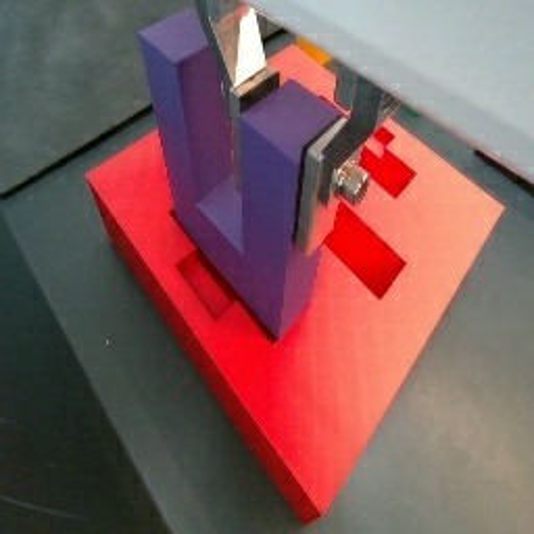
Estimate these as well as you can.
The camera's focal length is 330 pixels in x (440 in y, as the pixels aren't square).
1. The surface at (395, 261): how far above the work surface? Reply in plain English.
Its height is 0.045 m.
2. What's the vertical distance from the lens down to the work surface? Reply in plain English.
The camera is at 0.225 m.
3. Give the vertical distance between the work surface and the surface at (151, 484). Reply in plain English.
It's 0.000 m up.
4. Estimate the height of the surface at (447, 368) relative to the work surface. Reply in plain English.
It's 0.000 m up.
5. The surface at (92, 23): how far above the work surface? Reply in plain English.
Its height is 0.061 m.
